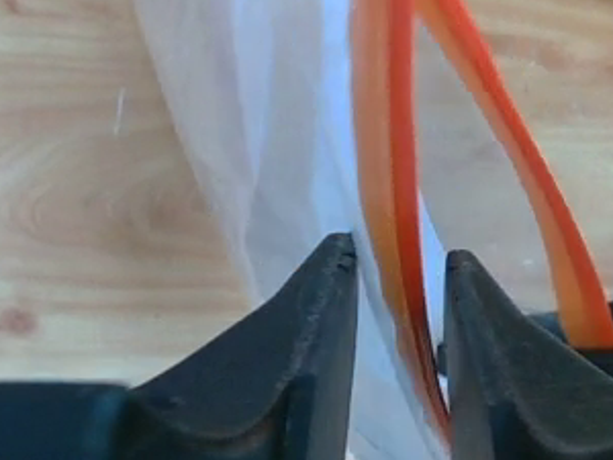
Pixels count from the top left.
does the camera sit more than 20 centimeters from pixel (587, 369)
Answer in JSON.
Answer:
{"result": false}
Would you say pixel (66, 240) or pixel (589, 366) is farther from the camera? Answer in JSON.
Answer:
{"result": "pixel (66, 240)"}
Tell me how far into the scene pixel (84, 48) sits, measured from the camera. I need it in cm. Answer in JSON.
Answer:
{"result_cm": 38.2}
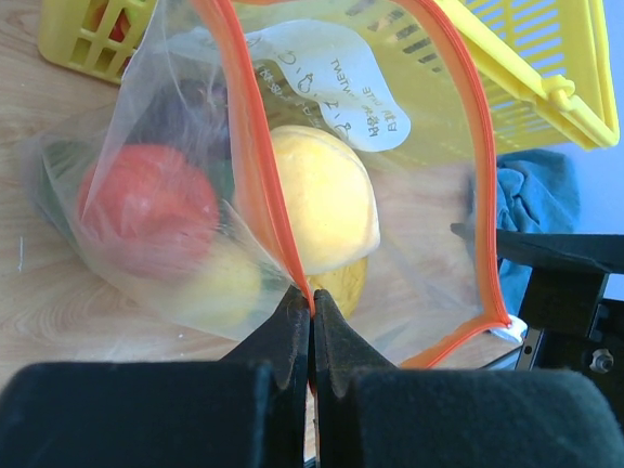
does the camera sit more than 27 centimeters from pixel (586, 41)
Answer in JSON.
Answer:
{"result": true}
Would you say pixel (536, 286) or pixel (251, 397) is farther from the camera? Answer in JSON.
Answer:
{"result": "pixel (536, 286)"}
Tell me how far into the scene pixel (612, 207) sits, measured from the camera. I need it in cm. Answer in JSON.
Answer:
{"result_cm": 68.1}
